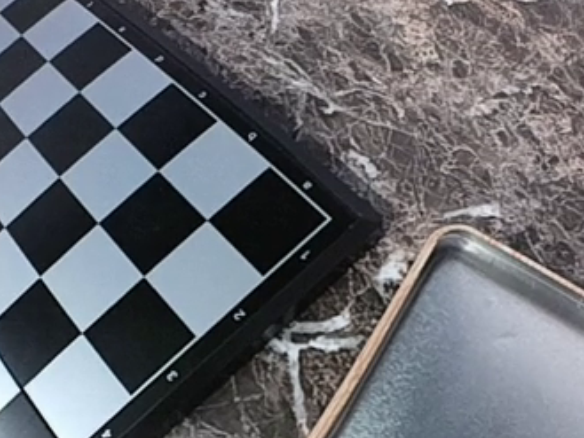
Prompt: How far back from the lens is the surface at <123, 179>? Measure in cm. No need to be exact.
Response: about 24 centimetres

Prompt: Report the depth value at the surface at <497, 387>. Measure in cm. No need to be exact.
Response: about 20 centimetres

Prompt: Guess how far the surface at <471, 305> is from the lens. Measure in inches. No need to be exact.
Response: about 9 inches

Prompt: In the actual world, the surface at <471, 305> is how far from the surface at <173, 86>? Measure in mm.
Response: about 152 millimetres

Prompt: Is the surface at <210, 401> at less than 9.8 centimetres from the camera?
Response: nope

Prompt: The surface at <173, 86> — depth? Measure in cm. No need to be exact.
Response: about 26 centimetres

